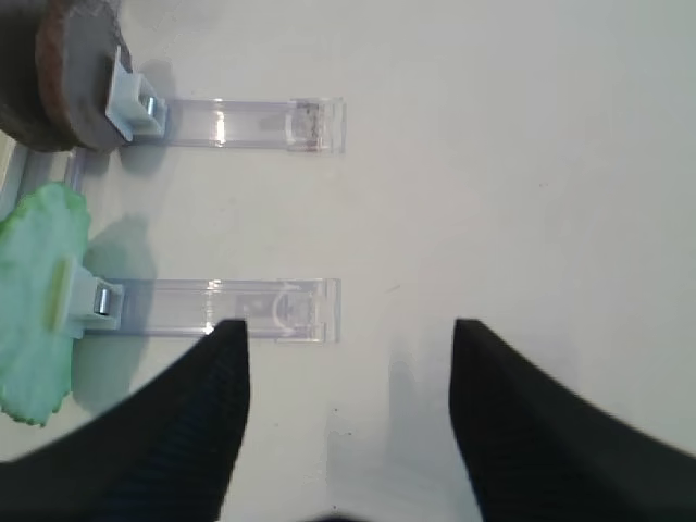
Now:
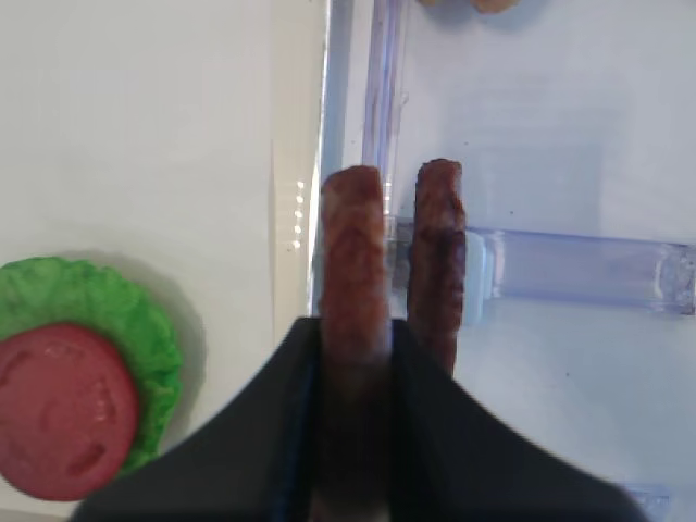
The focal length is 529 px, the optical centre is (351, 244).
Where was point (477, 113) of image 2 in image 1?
[168, 30]
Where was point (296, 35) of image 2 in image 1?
out of view
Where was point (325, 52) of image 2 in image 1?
out of view
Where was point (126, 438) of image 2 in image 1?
out of view
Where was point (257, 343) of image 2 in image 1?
out of view
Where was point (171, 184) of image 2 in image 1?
out of view
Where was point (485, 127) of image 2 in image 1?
[173, 38]
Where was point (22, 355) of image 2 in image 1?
out of view
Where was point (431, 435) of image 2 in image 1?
on the gripper
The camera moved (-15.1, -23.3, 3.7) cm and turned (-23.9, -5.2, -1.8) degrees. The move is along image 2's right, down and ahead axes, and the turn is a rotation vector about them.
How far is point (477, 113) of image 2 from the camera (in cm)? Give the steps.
Same point in image 1: (168, 30)
Lens distortion: small
Corrected for the turn = (168, 30) rotated by (23.9, 5.2, 1.8) degrees = (184, -296)
Disparity in y = -296 - 113 = -409 px
Pixels from centre = -296 - 244 = -540 px
Depth = (focal length * move down - pixels from centre * move ahead) / disparity = (529 * (-23.3) - (-540) * 3.7) / (-409) = (-12325.7 - (-1998)) / (-409) = -10327.7 / (-409) = 25.3 cm
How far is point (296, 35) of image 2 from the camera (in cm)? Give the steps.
Same point in image 1: out of view, so can't triangulate
Depth ~ 25.5 cm
